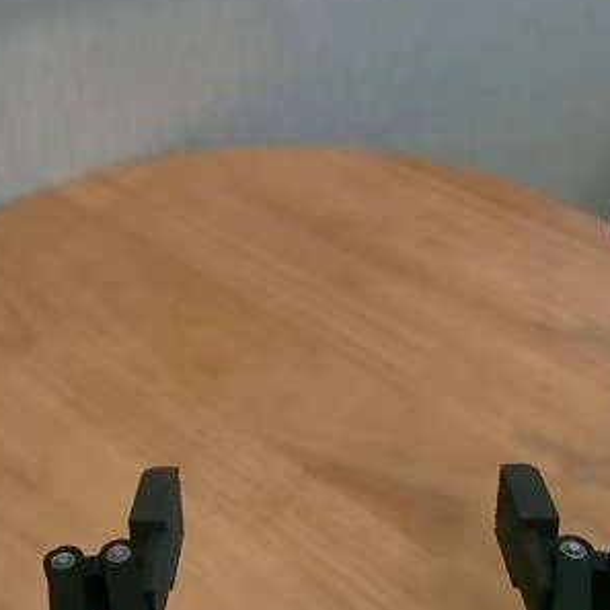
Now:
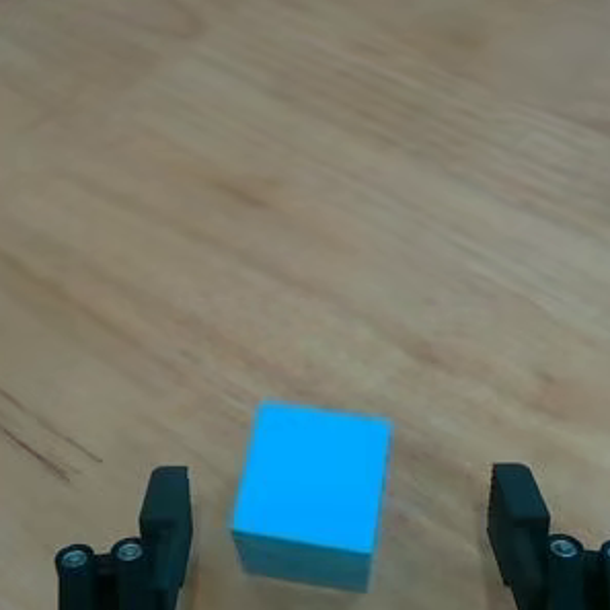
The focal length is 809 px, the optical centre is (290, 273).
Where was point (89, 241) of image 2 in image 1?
out of view
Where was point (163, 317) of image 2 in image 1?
out of view
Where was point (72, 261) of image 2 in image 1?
out of view
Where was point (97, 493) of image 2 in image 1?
out of view
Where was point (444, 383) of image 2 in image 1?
out of view
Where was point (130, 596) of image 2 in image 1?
on the gripper
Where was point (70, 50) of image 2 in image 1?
out of view
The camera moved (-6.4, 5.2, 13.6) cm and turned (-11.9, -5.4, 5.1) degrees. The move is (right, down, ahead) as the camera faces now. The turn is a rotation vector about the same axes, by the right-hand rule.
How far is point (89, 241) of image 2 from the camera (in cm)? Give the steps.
In image 1: out of view, so can't triangulate
Depth ≈ 25.4 cm
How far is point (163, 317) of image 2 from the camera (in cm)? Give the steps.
In image 1: out of view, so can't triangulate
Depth ≈ 23.5 cm
